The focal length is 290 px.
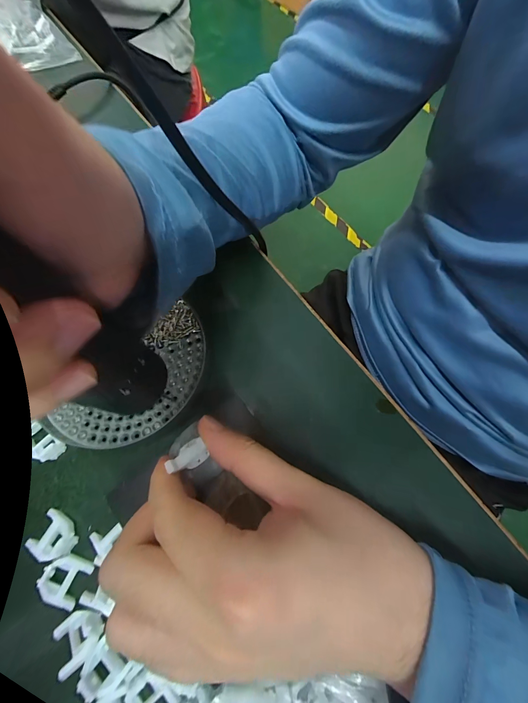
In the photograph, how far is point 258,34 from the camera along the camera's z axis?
179.1 centimetres

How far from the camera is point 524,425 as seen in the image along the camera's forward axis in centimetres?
25.1

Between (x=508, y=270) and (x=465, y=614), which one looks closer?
(x=465, y=614)

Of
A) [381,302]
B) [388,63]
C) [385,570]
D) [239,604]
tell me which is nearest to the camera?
[239,604]

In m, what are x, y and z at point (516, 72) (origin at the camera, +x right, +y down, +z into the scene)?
(0.129, -0.143, 0.150)

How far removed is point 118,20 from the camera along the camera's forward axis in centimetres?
55.5

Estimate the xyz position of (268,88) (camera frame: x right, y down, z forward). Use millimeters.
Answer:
(4, -204, 227)

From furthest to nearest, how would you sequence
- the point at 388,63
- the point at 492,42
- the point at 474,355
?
the point at 474,355 > the point at 388,63 > the point at 492,42

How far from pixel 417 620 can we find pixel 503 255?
0.703ft

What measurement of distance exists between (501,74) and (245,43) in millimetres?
2337

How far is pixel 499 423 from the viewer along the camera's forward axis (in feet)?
0.865

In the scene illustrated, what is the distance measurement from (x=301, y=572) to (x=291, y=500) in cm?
3.0

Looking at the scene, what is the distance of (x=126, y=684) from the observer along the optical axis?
0.147m

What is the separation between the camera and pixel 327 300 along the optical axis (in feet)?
1.391

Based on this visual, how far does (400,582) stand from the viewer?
0.356 feet

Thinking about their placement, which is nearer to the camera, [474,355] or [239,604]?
[239,604]

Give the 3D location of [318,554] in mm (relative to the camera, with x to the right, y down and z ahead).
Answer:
(19, 72, 104)

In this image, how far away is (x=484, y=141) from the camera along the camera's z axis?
17.9 cm

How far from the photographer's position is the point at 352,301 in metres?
0.365

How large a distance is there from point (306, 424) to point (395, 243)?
0.229 metres

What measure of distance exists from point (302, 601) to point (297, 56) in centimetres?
30.2

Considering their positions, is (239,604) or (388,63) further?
(388,63)

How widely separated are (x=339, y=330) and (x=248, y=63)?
210.2 cm
